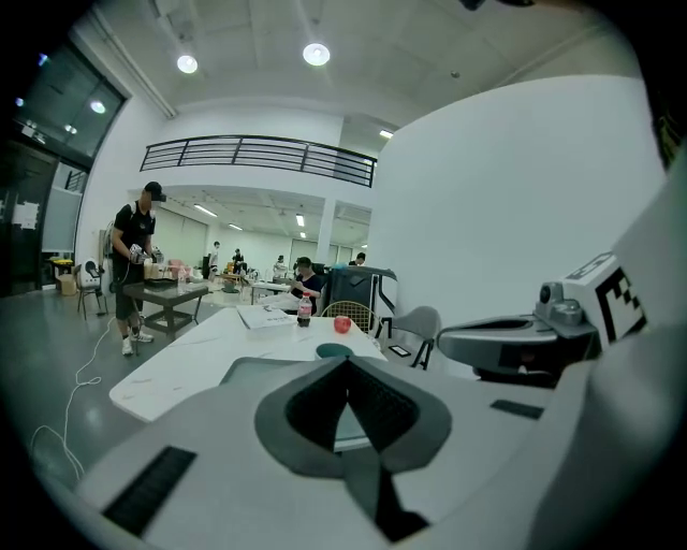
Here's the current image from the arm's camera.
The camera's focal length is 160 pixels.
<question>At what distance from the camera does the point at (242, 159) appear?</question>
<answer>About 8.7ft.</answer>
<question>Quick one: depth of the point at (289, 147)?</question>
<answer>About 9.2ft.</answer>
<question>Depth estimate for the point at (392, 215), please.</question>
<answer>About 7.4ft.</answer>
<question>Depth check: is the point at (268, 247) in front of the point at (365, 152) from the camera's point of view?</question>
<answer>No.</answer>
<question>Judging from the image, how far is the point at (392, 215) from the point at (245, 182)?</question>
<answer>About 9.3ft.</answer>
